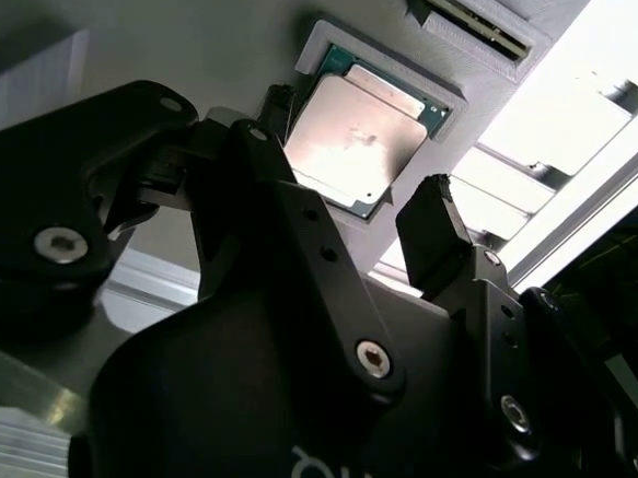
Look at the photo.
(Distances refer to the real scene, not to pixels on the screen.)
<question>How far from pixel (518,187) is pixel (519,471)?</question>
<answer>Estimated: 13.9 centimeters.</answer>
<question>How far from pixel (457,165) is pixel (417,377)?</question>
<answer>Estimated: 12.3 centimeters.</answer>
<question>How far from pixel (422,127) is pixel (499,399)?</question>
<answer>Estimated: 9.8 centimeters.</answer>
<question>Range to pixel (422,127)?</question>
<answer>Pixel (422,127) sits about 14.8 centimeters away.</answer>
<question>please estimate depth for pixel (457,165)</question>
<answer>Around 18.1 centimeters.</answer>
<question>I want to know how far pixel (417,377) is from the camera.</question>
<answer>Its depth is about 7.9 centimeters.</answer>
